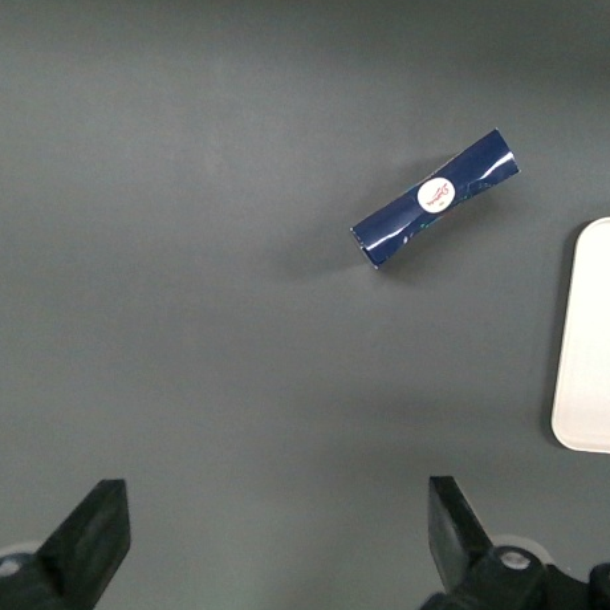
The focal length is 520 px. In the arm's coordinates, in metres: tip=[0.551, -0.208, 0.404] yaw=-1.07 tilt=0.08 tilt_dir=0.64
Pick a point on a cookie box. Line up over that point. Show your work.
Cookie box: pixel (438, 198)
Going straight down, the gripper lands at: (303, 327)
Error right in the image ~ 0.129 m
Error up in the image ~ 0.130 m
Image right, in the arm's axes = (cos(yaw), sin(yaw)) = (cos(-1.07), sin(-1.07)) = (0.480, -0.877)
Image up, in the arm's axes = (-sin(yaw), cos(yaw)) = (0.877, 0.480)
Move = error right * image right + error up * image up = 0.129 * (0.480, -0.877) + 0.130 * (0.877, 0.480) = (0.176, -0.051) m
Goal = tip + move = (0.551, -0.208) + (0.176, -0.051) = (0.727, -0.259) m
Length of the move = sqrt(0.176**2 + (-0.051)**2) = 0.183 m
Lined up to begin with (within 0.02 m)? 0.183 >= 0.02, so no
